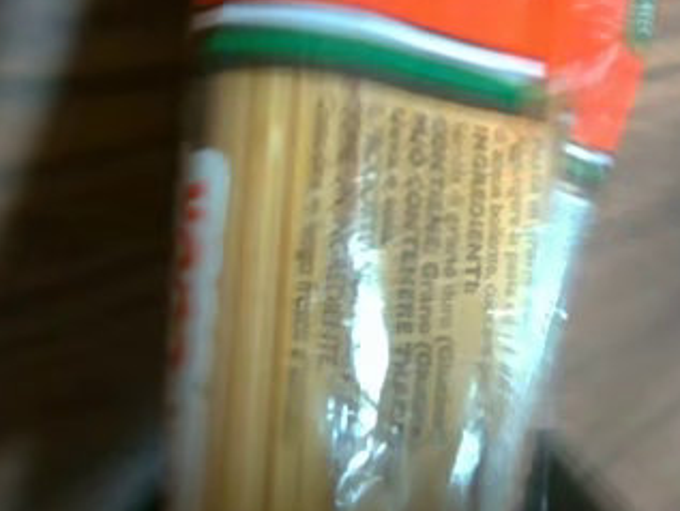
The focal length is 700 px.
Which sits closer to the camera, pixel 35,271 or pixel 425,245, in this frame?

Pixel 425,245 is closer.

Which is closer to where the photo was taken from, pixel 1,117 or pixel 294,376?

pixel 294,376

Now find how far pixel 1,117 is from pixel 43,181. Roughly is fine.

Best guess: 1 centimeter.

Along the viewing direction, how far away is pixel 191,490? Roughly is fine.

Estimated at 7 centimeters.

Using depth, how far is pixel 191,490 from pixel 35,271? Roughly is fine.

About 6 centimeters apart.

